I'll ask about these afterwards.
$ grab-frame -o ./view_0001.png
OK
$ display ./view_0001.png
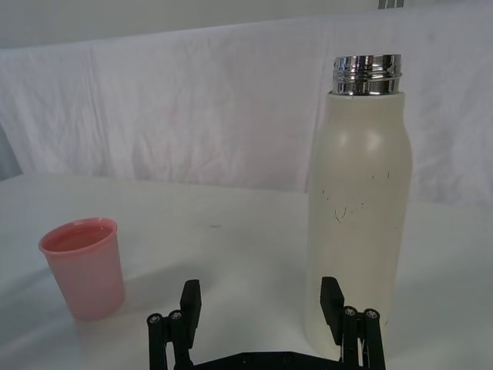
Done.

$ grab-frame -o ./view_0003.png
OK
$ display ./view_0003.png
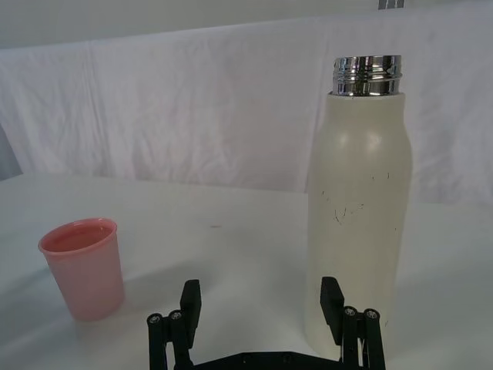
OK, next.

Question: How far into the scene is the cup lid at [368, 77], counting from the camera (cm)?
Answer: 18.5 centimetres

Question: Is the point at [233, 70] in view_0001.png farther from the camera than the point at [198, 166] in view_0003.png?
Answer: no

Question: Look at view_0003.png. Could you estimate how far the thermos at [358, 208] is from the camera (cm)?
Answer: 19.8 centimetres

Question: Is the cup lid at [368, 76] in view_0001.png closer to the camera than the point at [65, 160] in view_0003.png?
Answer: yes

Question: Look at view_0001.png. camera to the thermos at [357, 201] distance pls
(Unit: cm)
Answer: 19.7 centimetres

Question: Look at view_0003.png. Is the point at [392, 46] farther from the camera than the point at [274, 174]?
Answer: no

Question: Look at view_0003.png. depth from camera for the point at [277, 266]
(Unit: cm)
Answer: 36.0 centimetres

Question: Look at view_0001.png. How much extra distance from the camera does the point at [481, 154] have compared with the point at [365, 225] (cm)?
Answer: 30.7 centimetres

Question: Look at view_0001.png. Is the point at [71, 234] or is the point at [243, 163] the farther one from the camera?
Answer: the point at [243, 163]

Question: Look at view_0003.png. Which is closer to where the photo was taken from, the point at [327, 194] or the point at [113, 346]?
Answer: the point at [327, 194]

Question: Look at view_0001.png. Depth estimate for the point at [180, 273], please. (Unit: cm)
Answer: 35.7 centimetres

